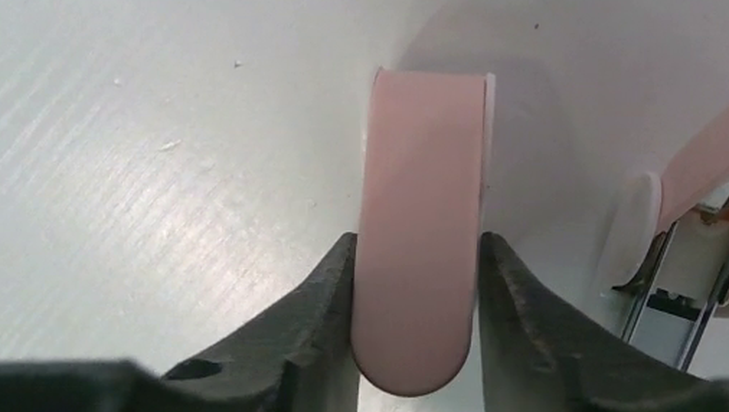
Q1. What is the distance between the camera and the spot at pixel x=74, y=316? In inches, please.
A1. 6.8 in

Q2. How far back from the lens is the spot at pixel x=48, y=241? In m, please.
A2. 0.170 m

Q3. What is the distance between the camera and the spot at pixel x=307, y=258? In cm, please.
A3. 15.8 cm

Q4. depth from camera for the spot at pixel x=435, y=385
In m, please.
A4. 0.112 m

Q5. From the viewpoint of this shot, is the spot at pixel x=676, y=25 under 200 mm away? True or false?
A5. True

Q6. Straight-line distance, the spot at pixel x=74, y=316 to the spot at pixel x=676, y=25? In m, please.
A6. 0.168 m

